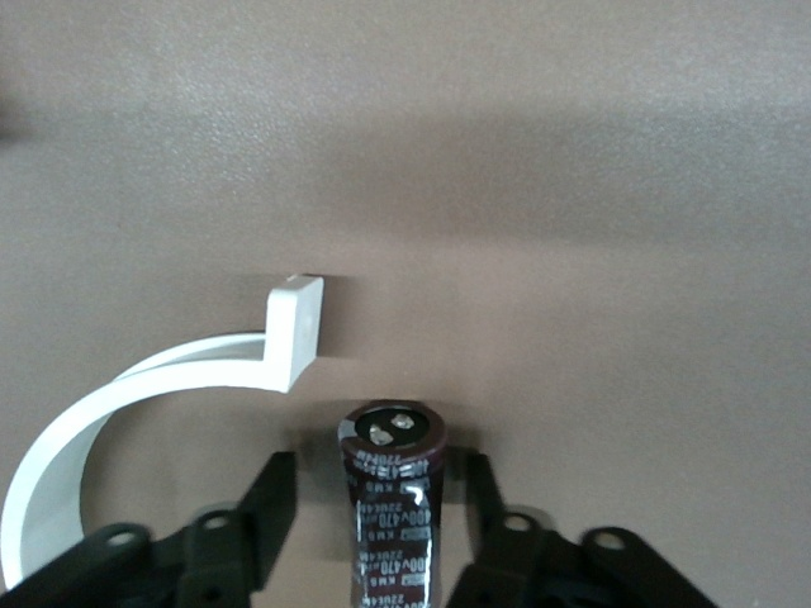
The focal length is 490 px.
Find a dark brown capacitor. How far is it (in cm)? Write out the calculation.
Pixel: (393, 488)
Endpoints: (351, 504), (441, 504)
Span in pixels = 441 - 351 = 90 px
Physical span: about 2.5 cm
Distance = focal length * physical span / span in pixels = 490 * 2.5 / 90 = 13.6 cm
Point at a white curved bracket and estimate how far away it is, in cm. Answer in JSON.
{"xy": [165, 380], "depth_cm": 12.5}
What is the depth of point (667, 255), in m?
0.13
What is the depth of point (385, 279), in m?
0.14
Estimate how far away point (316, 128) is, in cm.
12.8
